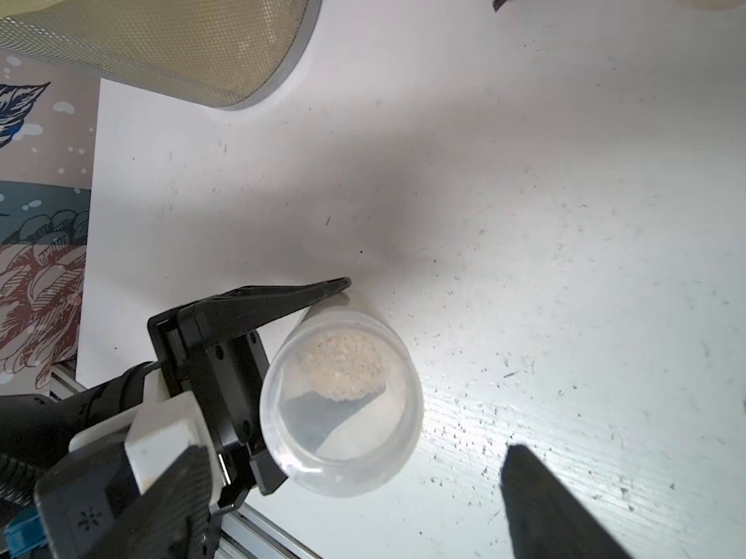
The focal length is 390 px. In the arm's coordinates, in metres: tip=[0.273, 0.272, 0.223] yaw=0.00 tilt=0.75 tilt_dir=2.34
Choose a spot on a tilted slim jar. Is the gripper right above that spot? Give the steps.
Tilted slim jar: pixel (342, 406)
Going straight down, the gripper lands at: (523, 334)
Gap right in the picture ≈ -0.029 m
Gap up in the picture ≈ -0.002 m
Picture right, in the arm's axes = (cos(yaw), sin(yaw)) = (cos(0.00), sin(0.00)) = (1.000, 0.000)
Picture up, in the arm's axes = (-sin(yaw), cos(yaw)) = (0.000, 1.000)
Move = gap right × picture right + gap up × picture up = -0.029 × (1.000, 0.000) + (-0.002) × (0.000, 1.000) = (-0.029, -0.002) m
New position = tip + move = (0.273, 0.272) + (-0.029, -0.002) = (0.244, 0.270) m
Distance to move = √((-0.029)² + (-0.002)²) = 0.029 m
Lined up (within 0.02 m)? 0.029 ≥ 0.02, so no
